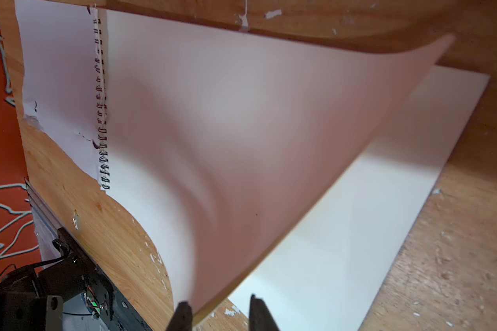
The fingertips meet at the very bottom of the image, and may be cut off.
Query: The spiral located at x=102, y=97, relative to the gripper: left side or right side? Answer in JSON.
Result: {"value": "left"}
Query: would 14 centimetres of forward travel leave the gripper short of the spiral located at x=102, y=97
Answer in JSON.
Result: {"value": true}
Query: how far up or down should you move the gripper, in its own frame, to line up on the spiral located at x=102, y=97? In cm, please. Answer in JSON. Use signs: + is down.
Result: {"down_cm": -2.0}
